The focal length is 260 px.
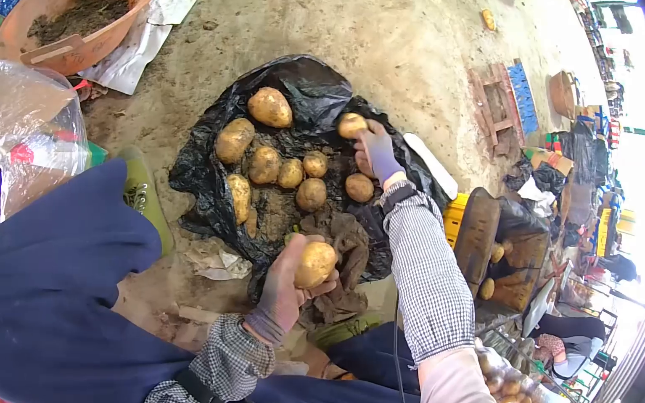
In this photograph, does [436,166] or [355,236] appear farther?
[436,166]

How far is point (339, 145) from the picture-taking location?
612 mm

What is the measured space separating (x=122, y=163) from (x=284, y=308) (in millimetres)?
347

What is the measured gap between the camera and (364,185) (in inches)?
23.64

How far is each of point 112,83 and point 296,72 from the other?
427 millimetres

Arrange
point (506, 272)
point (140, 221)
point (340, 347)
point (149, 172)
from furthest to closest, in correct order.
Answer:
point (506, 272) → point (340, 347) → point (149, 172) → point (140, 221)

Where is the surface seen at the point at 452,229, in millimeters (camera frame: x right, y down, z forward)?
(386, 80, 697)

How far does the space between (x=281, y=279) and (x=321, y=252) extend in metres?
0.06

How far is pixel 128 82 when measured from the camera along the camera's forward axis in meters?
0.40

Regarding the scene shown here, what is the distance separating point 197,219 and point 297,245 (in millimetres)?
283

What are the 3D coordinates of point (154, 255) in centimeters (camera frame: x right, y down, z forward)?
(-29.3, 9.4, 38.0)

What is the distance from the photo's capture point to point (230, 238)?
0.52m

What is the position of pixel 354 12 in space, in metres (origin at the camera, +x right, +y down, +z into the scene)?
(0.104, -0.535, 0.591)

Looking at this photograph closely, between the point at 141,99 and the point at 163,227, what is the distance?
29.1cm

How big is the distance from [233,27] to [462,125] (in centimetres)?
77.7

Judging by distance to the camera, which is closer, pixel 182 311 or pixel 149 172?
pixel 149 172

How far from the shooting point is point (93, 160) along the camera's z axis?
399 mm

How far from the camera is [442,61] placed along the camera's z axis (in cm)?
72.7

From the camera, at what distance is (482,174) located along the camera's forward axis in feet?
2.91

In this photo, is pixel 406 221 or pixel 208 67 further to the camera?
pixel 208 67

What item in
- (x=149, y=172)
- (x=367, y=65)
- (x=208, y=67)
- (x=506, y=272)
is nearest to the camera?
(x=149, y=172)

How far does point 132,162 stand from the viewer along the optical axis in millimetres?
420

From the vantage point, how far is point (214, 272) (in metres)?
0.53
